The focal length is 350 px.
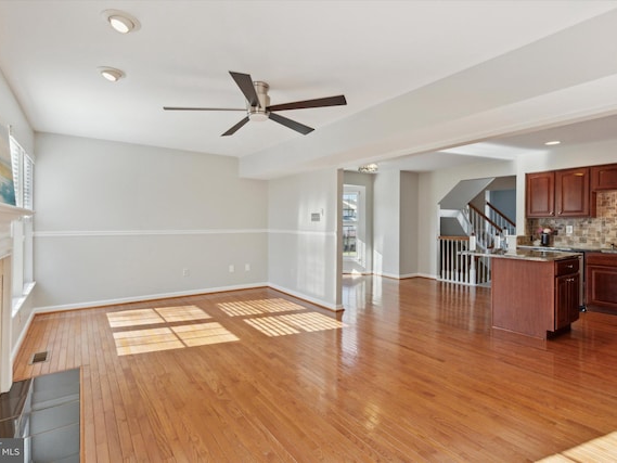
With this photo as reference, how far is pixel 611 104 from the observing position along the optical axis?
2451mm

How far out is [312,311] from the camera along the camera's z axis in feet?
16.9

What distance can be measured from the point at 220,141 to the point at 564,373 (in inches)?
192

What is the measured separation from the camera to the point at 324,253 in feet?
17.9

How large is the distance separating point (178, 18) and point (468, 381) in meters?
3.41

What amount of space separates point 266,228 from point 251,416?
481cm

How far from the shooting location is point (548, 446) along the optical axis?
82.9 inches

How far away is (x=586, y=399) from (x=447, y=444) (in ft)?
4.38

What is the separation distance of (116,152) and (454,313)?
5565 mm

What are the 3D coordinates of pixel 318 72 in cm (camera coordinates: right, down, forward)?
(8, -131, 286)

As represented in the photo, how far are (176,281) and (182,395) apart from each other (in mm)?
3512

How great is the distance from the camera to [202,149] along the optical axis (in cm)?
579

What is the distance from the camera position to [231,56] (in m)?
2.59

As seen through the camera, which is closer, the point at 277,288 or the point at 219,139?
the point at 219,139

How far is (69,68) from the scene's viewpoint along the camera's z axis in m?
2.78

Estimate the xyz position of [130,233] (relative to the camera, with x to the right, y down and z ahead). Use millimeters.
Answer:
(-2820, 35, 5419)

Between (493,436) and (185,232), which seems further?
(185,232)

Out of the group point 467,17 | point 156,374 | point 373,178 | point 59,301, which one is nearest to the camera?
point 467,17

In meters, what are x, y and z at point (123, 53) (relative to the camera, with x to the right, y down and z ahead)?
(-1.38, -1.32, 2.54)

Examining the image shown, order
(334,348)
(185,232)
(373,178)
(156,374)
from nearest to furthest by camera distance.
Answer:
(156,374) < (334,348) < (185,232) < (373,178)

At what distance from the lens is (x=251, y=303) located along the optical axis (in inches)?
221

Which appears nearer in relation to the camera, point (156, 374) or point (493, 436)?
point (493, 436)

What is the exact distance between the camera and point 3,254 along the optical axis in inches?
96.4
